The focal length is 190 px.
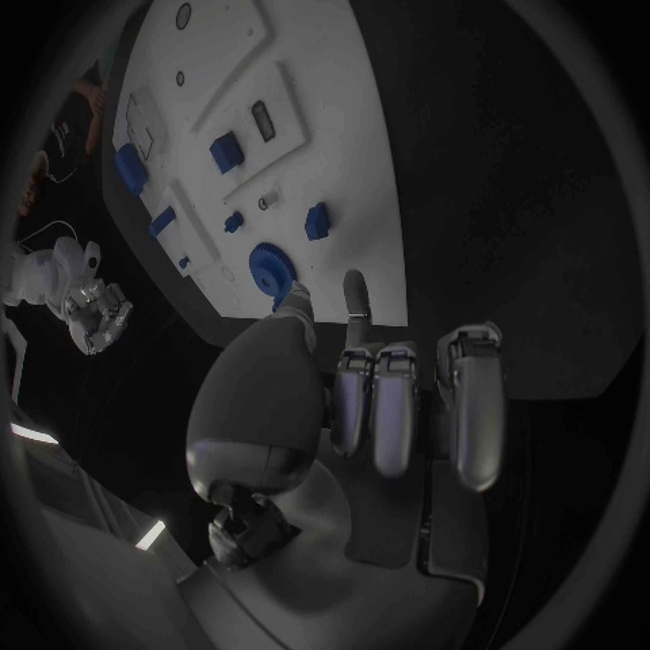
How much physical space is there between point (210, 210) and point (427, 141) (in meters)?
0.22

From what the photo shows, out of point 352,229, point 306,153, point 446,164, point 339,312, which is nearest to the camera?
point 446,164

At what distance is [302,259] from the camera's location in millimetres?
182

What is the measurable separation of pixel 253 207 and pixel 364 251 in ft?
0.37

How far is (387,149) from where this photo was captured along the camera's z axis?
0.302ft

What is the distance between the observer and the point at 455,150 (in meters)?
0.08

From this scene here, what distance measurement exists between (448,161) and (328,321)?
0.19 metres

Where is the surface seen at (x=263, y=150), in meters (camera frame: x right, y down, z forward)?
(-0.048, -0.106, 0.109)

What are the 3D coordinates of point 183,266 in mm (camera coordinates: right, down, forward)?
(-230, -77, 232)

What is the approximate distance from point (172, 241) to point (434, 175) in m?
0.35

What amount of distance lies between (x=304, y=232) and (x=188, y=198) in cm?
16.6

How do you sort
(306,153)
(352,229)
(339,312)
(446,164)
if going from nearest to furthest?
(446,164)
(306,153)
(352,229)
(339,312)

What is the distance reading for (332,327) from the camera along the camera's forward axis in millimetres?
248

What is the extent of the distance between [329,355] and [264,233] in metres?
0.19

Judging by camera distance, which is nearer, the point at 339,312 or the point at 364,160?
the point at 364,160

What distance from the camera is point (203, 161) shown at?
4.91 inches

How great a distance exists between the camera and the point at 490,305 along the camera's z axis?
0.13m

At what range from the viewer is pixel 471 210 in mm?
94

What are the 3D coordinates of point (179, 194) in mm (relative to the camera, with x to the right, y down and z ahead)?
(-185, -132, 160)

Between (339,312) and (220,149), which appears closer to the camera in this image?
(220,149)

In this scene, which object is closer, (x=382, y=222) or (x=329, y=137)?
(x=329, y=137)

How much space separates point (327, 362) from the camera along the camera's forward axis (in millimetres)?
327

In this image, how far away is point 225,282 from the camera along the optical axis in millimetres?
269
